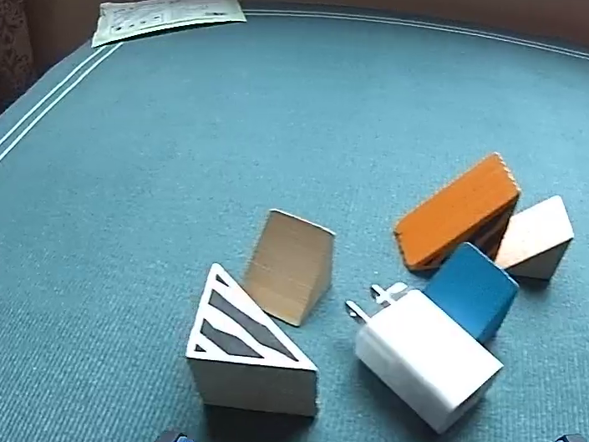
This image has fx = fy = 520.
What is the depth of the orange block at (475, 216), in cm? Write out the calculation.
Physical size ~ 6.0 cm
Edges: (406, 267), (518, 186)
Size in the image = sqrt((518 - 406)**2 + (267 - 186)**2) = 138 px
Depth = focal length * physical size / size in the image = 520 * 6.0 / 138 = 22.6 cm
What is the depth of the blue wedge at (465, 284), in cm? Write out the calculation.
Physical size ~ 3.2 cm
Edges: (442, 264), (504, 318)
Size in the image = sqrt((504 - 442)**2 + (318 - 264)**2) = 82 px
Depth = focal length * physical size / size in the image = 520 * 3.2 / 82 = 20.3 cm
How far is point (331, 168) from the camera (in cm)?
27.0
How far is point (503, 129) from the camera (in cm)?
31.7
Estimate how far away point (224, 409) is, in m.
0.171
